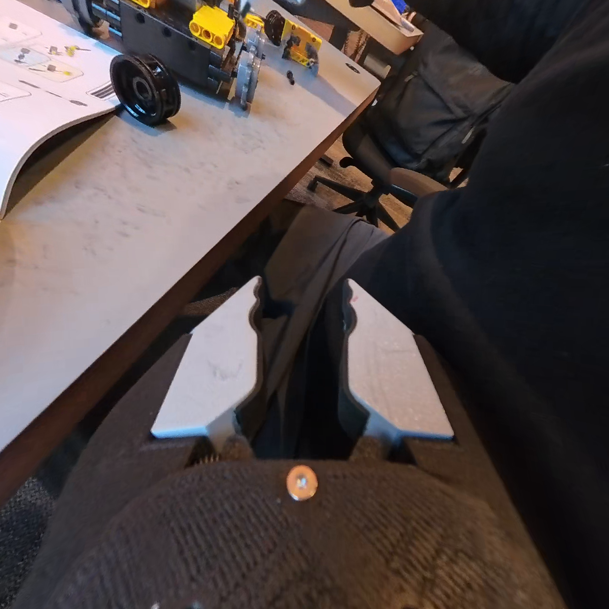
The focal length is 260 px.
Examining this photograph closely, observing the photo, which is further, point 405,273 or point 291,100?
point 291,100

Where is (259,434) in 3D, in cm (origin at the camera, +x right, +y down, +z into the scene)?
(-3.3, 9.6, 18.9)

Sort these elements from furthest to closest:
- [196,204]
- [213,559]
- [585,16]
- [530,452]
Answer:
[585,16]
[196,204]
[530,452]
[213,559]

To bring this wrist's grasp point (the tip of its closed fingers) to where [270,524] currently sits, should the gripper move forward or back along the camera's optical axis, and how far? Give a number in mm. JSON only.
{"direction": "back", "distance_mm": 108}

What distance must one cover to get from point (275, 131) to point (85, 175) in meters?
0.164

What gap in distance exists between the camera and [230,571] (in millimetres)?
40

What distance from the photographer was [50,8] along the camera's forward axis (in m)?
0.183

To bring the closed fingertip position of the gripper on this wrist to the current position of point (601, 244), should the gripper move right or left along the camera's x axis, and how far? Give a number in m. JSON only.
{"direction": "right", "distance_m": 0.108}

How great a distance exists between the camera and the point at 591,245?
0.095m

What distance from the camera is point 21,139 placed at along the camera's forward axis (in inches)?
3.94

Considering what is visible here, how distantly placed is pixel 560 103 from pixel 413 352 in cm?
14.2

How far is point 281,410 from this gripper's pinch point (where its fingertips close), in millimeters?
106

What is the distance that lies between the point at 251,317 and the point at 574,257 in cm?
12.7

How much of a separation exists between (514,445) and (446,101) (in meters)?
1.128

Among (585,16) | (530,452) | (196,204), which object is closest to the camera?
(530,452)

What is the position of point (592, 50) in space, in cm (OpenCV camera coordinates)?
(13.8, -12.1, 12.2)

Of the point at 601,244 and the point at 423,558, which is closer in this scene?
the point at 423,558

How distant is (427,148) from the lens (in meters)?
0.927

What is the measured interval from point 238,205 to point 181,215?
36 millimetres

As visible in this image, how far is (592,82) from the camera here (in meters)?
0.111

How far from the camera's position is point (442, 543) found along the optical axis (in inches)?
1.67

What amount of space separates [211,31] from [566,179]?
0.783 ft

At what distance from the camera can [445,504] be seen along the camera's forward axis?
0.154 feet

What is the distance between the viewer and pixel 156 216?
0.126 metres

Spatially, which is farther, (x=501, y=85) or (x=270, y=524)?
(x=501, y=85)

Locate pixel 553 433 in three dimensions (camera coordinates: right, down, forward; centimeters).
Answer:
(8.5, 4.4, 8.8)

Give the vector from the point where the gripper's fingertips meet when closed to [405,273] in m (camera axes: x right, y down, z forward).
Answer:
(0.066, -0.005, 0.013)
